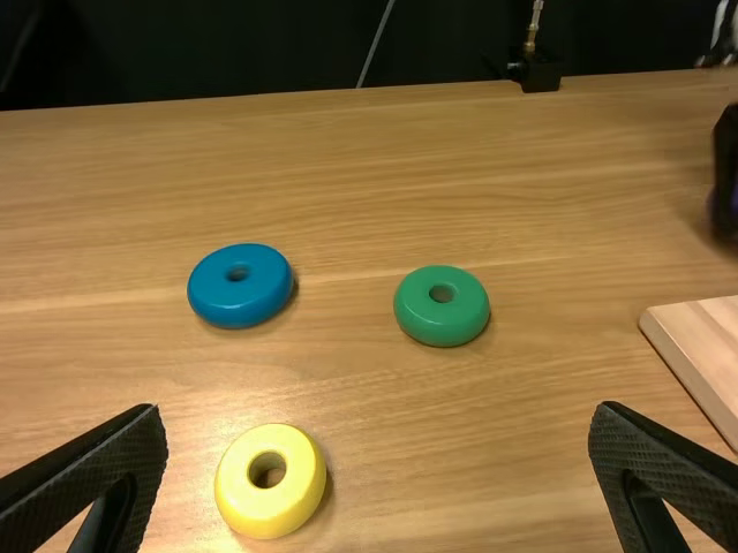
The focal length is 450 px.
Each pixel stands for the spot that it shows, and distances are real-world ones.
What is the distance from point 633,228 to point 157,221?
0.38 metres

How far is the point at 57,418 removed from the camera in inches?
9.23

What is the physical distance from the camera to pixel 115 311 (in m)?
0.29

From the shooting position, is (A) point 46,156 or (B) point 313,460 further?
(A) point 46,156

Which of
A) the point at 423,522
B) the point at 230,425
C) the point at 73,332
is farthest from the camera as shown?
the point at 73,332

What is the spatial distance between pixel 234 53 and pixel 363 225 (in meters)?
0.37

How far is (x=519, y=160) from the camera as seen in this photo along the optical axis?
16.85 inches

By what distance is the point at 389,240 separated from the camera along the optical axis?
0.34 meters

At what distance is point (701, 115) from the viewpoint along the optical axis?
49.7 centimetres

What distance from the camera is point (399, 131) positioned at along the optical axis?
0.48 m

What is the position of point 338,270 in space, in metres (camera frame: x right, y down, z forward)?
(-0.024, -0.003, 0.317)

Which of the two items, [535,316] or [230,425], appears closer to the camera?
[230,425]

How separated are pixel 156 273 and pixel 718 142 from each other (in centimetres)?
38.9

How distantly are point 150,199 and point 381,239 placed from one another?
20.9cm

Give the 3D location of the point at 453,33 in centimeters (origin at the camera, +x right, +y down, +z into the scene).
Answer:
(10.6, -31.7, 59.1)

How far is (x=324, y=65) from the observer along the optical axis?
59.6cm

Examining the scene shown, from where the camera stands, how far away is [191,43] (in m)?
0.56
